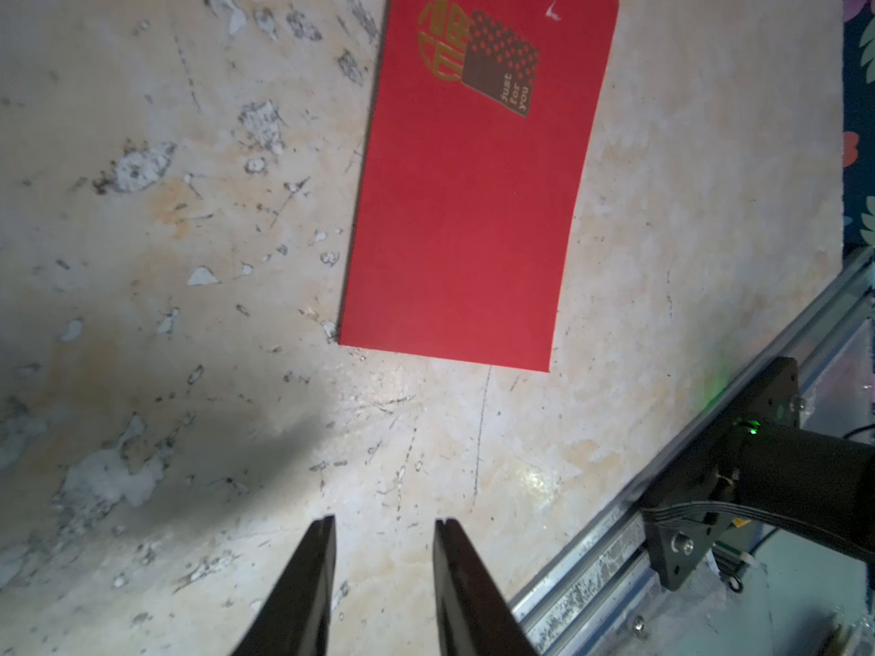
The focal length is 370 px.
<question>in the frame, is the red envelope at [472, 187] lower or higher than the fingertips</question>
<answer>higher</answer>
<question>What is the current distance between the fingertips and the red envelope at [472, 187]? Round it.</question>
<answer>0.13 m</answer>
